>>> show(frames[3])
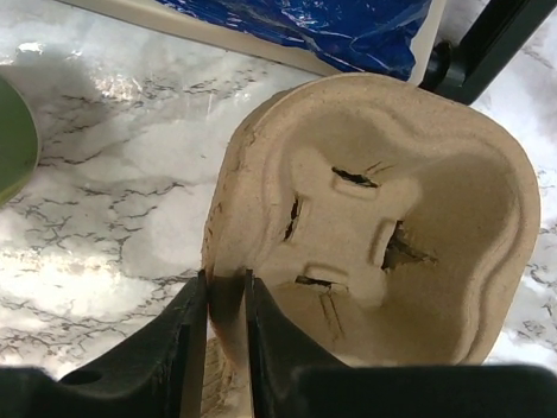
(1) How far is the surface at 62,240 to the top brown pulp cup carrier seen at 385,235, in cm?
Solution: 15.3 cm
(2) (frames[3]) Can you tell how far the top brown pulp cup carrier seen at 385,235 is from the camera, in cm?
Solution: 19.5 cm
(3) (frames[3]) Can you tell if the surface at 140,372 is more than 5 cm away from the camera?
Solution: yes
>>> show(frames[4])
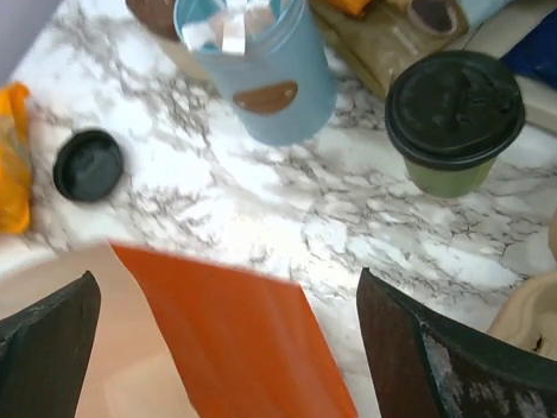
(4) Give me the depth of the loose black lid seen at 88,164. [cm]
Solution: 55.0 cm
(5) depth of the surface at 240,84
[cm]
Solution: 38.9 cm
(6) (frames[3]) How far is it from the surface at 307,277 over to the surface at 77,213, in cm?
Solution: 11.6 cm
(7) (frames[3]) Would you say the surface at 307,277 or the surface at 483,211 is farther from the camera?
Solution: the surface at 307,277
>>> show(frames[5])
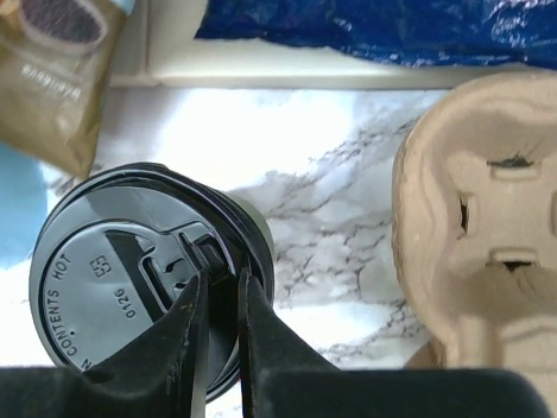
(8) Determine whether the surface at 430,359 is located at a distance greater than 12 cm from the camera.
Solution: yes
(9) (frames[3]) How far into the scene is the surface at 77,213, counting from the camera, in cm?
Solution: 22.1 cm
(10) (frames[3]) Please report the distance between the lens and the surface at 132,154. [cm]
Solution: 22.0 cm
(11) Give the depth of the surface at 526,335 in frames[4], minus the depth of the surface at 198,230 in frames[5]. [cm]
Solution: 15.1 cm
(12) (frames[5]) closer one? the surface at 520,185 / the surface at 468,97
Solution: the surface at 468,97
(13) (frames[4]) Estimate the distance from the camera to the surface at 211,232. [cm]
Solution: 48.0 cm
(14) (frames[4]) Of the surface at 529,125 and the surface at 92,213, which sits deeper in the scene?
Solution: the surface at 92,213
